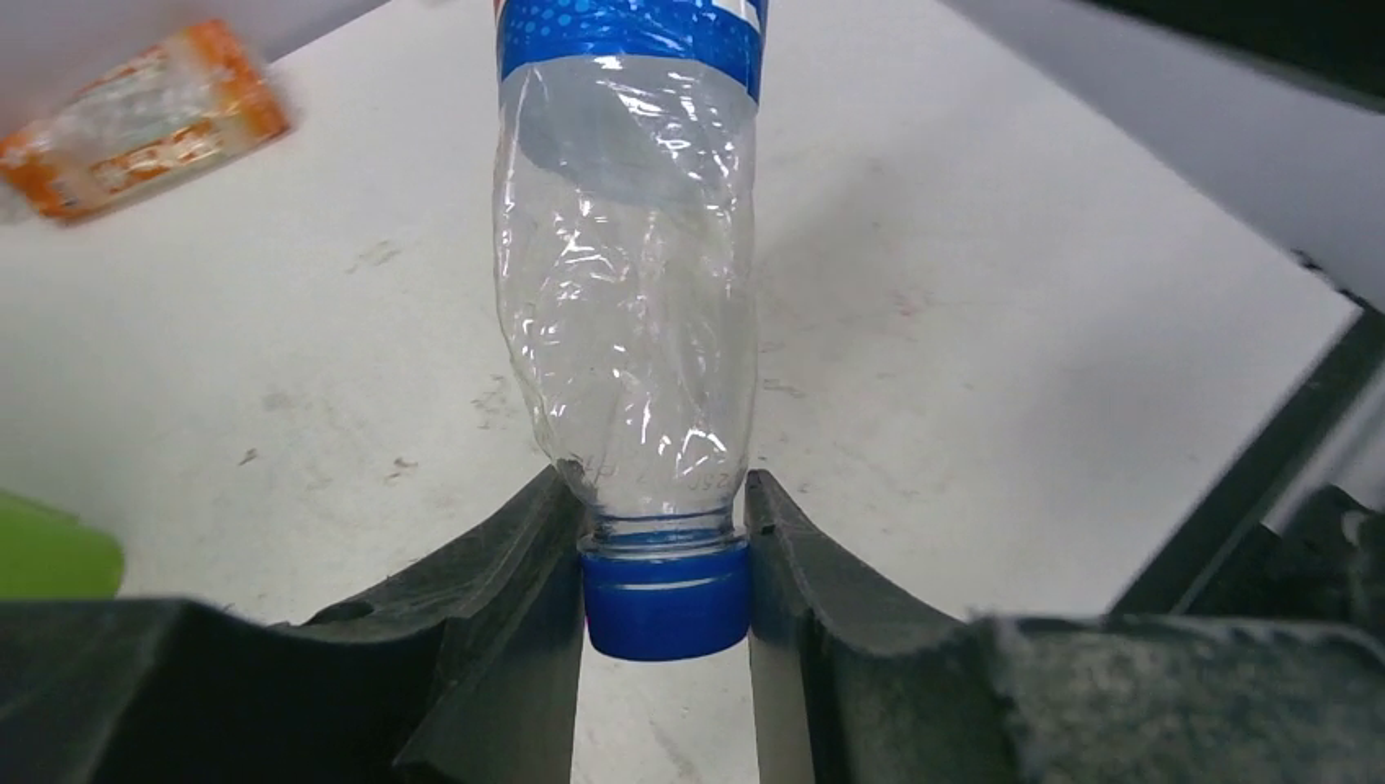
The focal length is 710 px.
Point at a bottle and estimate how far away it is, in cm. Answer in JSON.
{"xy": [627, 72], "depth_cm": 10.6}
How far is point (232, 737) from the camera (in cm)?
3.9
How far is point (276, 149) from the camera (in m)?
0.523
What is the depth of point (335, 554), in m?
0.416
